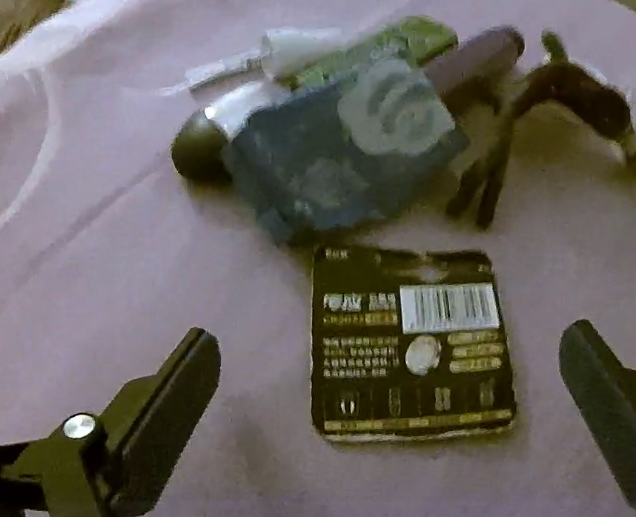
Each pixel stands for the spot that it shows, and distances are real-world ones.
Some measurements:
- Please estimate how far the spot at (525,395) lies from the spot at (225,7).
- ~251 mm
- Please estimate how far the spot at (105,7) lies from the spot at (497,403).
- ~299 mm
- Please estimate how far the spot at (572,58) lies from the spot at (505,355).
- ~185 mm
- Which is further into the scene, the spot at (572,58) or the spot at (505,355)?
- the spot at (572,58)
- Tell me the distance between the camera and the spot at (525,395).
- ~124 mm
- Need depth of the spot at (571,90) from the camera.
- ~153 mm
